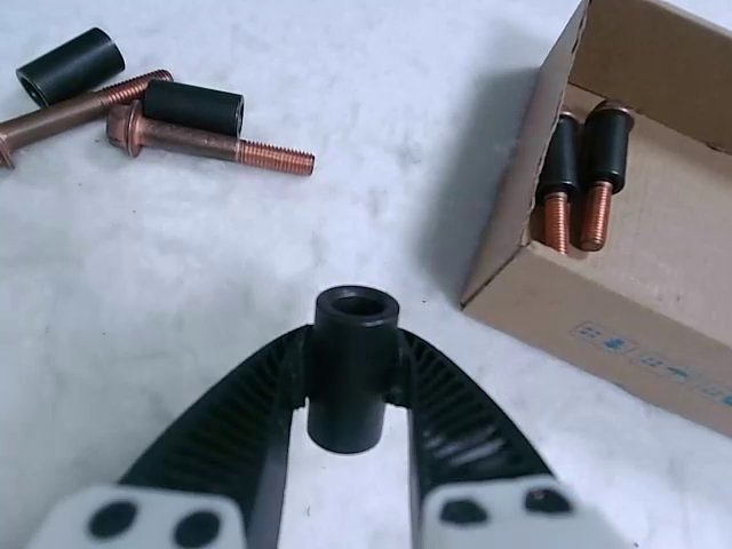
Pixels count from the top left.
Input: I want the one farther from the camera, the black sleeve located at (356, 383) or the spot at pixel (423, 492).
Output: The black sleeve located at (356, 383).
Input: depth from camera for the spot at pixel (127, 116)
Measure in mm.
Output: 182 mm.
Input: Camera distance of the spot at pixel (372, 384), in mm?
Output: 121 mm.
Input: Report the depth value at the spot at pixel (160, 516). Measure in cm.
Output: 7.1 cm.
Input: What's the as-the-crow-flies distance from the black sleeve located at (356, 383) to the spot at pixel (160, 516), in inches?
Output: 2.1 in.
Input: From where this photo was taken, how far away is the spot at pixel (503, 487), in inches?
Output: 3.1 in.
